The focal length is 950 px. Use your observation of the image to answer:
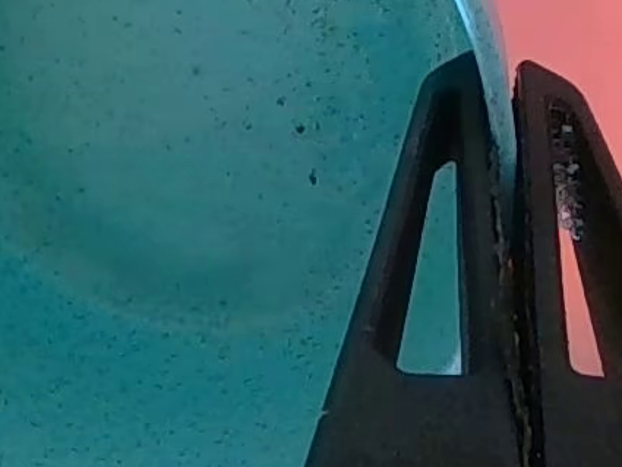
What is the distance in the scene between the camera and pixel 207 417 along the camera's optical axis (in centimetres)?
18.5

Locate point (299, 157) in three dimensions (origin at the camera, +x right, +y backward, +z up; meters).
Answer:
(-0.002, -0.184, 0.015)

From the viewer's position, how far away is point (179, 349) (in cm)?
19.5

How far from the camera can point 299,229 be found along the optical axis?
0.188 metres

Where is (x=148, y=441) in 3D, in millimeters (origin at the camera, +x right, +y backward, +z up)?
(-29, -182, -37)

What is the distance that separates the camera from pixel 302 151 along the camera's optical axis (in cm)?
18.4

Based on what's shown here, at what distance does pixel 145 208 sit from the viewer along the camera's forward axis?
0.646 feet

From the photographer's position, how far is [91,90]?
19.1 cm

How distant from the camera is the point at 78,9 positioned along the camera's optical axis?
0.185 meters

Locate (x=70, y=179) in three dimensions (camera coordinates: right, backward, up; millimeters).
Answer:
(-48, -198, 11)

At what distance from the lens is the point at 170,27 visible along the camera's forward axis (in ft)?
0.600

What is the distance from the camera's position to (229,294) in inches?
7.71
